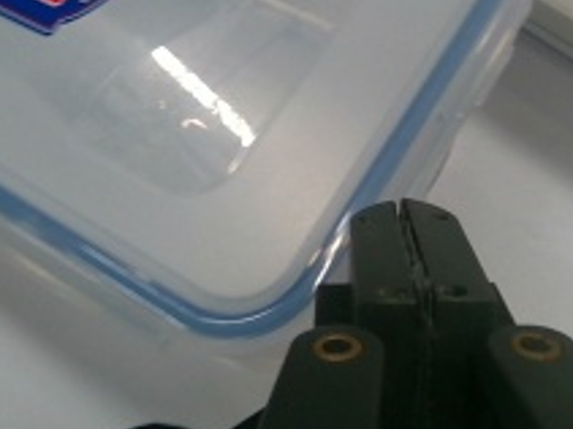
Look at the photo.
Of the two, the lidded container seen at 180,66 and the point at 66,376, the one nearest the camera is the point at 66,376.
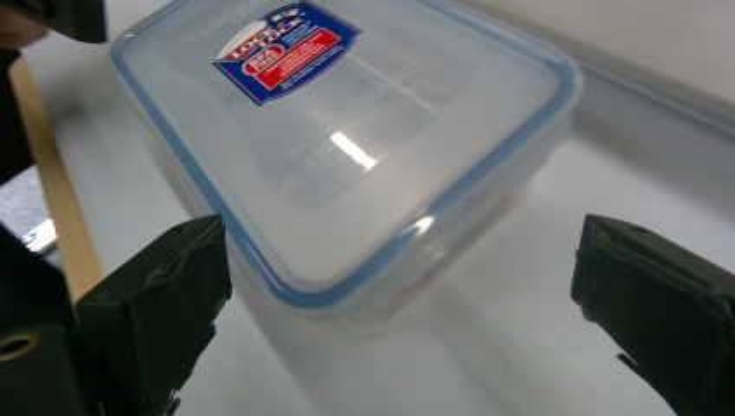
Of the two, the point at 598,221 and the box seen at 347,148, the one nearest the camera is the point at 598,221.
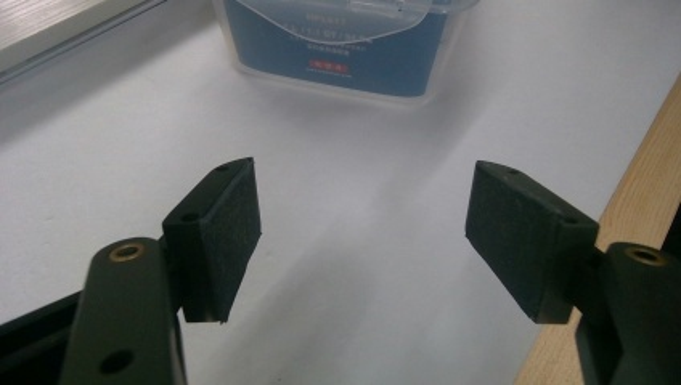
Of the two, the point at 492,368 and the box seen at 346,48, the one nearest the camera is the point at 492,368.
